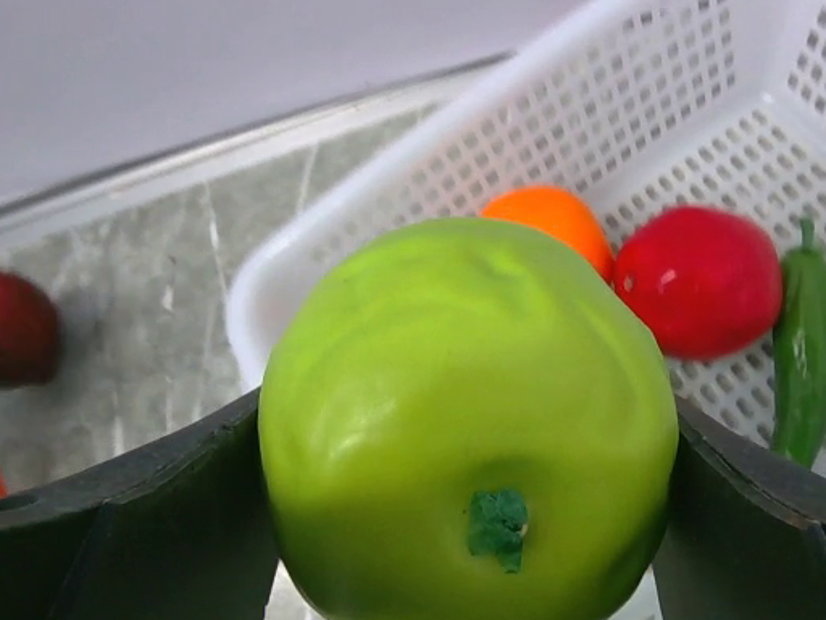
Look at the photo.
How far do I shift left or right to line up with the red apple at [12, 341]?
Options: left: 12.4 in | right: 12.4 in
left: 12.4 in
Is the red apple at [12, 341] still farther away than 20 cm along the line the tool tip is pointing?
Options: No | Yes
No
